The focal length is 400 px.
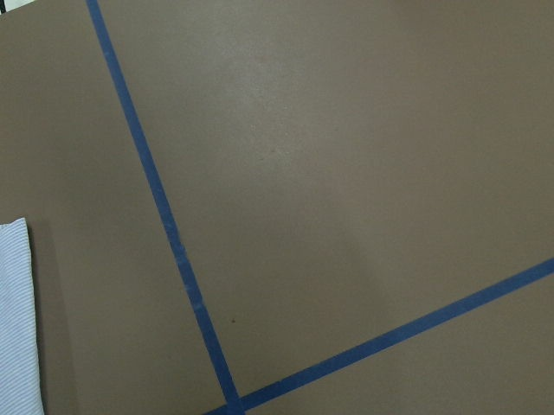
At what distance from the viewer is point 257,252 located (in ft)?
1.033

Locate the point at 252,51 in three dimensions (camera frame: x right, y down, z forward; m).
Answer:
(-0.023, -0.136, 0.352)

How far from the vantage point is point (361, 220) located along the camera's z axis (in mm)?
315

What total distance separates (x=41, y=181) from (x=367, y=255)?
27.8 centimetres

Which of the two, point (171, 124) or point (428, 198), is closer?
point (428, 198)

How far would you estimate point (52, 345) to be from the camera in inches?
12.16

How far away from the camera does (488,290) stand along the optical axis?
0.979 ft

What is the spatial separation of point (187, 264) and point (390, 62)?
23.9 cm

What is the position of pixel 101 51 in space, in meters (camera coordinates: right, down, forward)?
(-0.159, -0.140, 0.361)

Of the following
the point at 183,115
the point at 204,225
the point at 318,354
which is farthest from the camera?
the point at 183,115

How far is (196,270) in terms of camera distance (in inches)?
12.41

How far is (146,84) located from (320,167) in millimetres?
170

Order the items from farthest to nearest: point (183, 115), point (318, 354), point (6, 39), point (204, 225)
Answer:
point (6, 39)
point (183, 115)
point (204, 225)
point (318, 354)

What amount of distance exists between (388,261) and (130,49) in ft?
0.950

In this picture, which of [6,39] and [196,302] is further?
[6,39]

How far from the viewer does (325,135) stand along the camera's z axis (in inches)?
13.07

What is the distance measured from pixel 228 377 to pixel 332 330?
3.35 inches

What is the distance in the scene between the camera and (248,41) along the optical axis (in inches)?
13.96

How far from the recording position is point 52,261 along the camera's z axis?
1.061 feet

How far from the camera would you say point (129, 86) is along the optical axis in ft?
1.157

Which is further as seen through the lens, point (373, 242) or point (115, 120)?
point (115, 120)

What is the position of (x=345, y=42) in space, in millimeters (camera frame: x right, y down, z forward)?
(59, -143, 348)

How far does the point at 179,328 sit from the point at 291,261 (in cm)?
10.0
